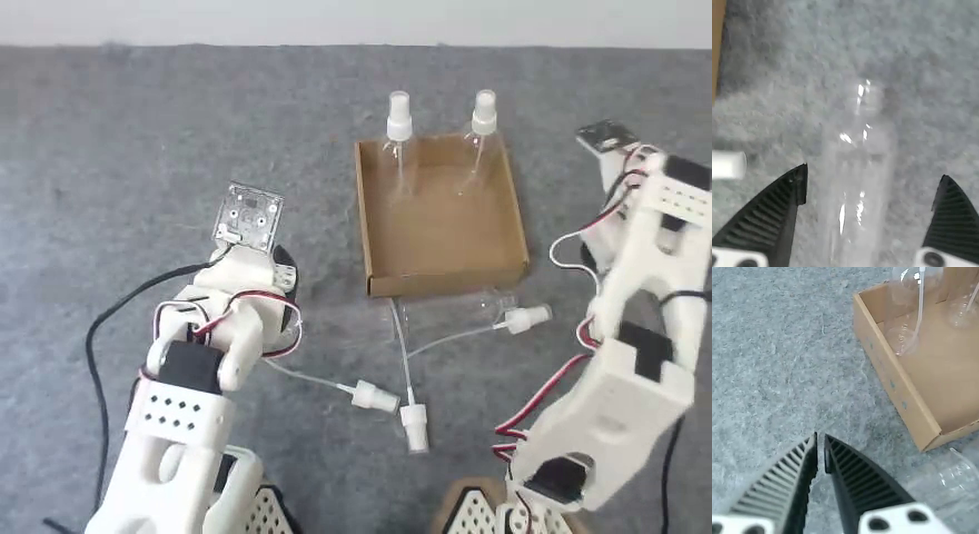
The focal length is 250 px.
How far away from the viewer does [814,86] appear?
0.508 ft

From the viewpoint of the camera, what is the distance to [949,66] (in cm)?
15.8

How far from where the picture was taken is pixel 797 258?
0.206 metres

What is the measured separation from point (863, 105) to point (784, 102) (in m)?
0.051

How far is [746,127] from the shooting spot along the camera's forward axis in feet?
0.527

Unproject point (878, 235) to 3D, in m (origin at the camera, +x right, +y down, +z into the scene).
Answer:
(0.026, 0.081, 0.204)

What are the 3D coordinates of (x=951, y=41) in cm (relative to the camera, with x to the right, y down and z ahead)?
(6.2, -5.4, 15.3)

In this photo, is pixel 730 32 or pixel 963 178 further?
pixel 963 178

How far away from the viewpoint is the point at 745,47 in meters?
0.142

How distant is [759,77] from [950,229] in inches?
4.94

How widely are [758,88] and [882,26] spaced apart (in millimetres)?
82

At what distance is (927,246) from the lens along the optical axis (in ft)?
0.277

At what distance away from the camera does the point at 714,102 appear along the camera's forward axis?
15.1cm

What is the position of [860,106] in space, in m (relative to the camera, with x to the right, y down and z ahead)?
(0.009, -0.017, 0.162)

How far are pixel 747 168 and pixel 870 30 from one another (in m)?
0.120

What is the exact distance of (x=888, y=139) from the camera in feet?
0.568

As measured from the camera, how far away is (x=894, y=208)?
19.6 centimetres

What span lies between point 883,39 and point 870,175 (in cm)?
9.2

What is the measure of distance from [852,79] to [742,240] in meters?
0.108
